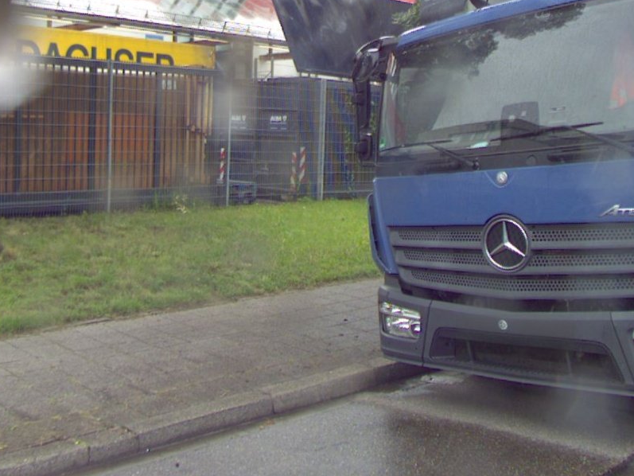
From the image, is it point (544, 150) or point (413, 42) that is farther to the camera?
point (413, 42)

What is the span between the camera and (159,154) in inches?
538

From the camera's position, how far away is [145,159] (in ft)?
44.9

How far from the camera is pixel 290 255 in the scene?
9.86 m

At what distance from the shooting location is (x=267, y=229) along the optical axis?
11503 millimetres

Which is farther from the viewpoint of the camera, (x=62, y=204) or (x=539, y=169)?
(x=62, y=204)

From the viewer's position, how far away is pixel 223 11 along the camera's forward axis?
27630mm

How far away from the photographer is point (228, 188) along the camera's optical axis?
14455 mm

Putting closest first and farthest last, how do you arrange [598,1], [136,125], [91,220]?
[598,1] → [91,220] → [136,125]

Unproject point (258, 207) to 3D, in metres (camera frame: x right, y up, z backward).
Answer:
(-1.07, 0.52, -14.13)

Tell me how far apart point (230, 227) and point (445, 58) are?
19.9ft

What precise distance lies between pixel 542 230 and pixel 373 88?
171cm

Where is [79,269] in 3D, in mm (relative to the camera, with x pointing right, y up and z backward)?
(-2517, -329, -8214)

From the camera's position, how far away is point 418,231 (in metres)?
5.13

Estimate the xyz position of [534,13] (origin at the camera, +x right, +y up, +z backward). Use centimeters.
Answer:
(125, 125, -466)

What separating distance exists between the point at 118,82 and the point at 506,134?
983cm

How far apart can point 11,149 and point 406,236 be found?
868cm

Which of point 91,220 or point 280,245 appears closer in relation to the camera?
point 280,245

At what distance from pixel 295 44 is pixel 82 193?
635 centimetres

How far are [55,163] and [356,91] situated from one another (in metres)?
8.07

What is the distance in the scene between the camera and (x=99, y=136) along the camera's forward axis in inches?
503

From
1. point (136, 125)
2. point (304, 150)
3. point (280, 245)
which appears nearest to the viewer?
point (280, 245)

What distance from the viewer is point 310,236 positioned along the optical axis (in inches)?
447
